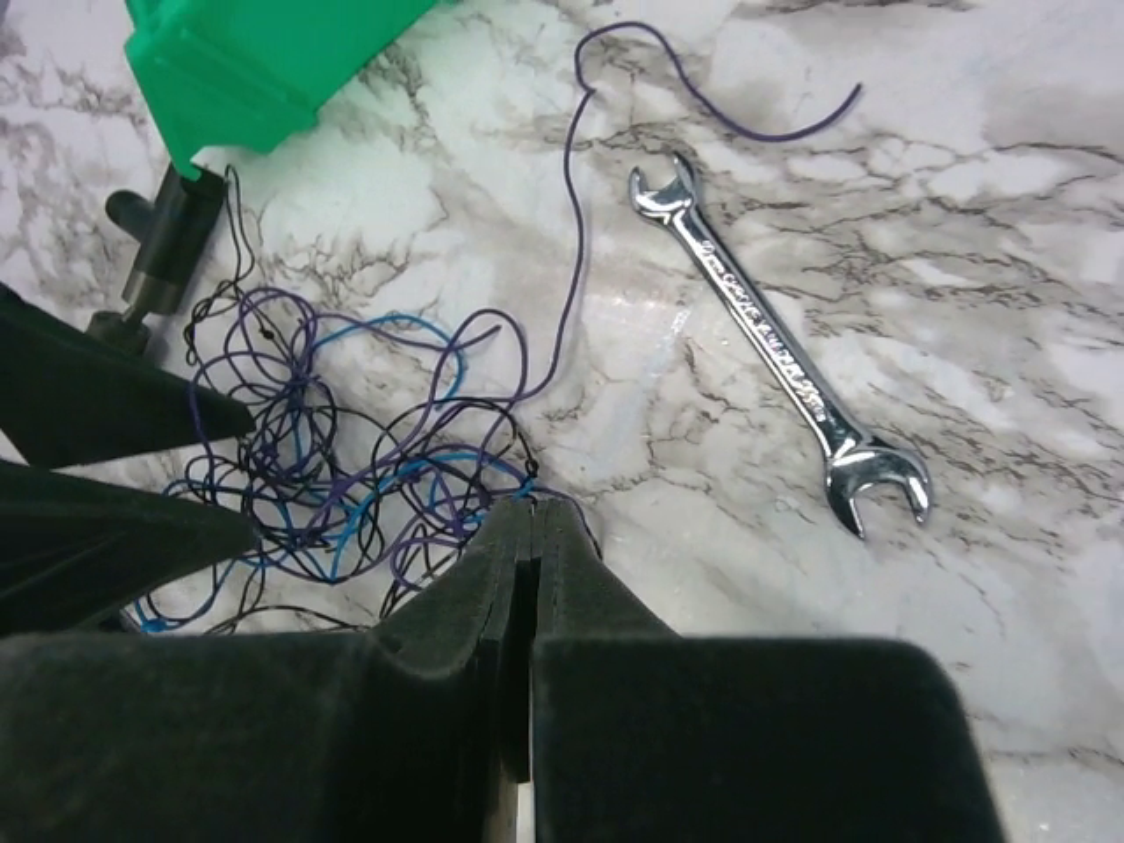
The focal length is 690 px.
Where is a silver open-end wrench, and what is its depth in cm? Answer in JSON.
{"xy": [861, 461], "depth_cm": 20.7}
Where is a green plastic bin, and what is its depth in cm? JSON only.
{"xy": [232, 71], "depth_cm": 27.2}
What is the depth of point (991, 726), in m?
0.191
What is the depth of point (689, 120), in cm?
24.3
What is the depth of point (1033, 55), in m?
0.200
